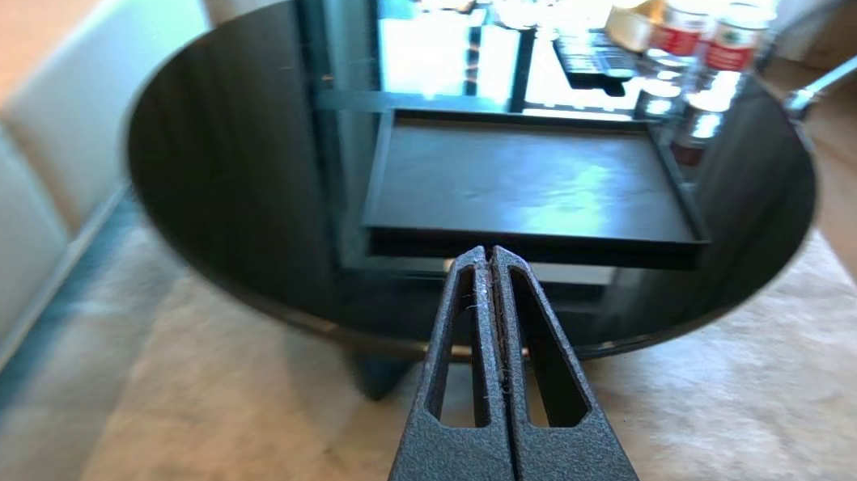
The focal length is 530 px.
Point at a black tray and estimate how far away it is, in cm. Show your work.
Pixel: (552, 187)
Edge pixels: (371, 181), (690, 195)
Span in pixels = √((690 − 371)² + (195 − 181)²) = 319 px
Physical span ≈ 36.7 cm
Depth = focal length × physical span ÷ span in pixels = 530 × 36.7 ÷ 319 = 61.0 cm
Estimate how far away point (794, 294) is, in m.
1.139
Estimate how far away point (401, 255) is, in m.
0.537
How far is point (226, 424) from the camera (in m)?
0.891
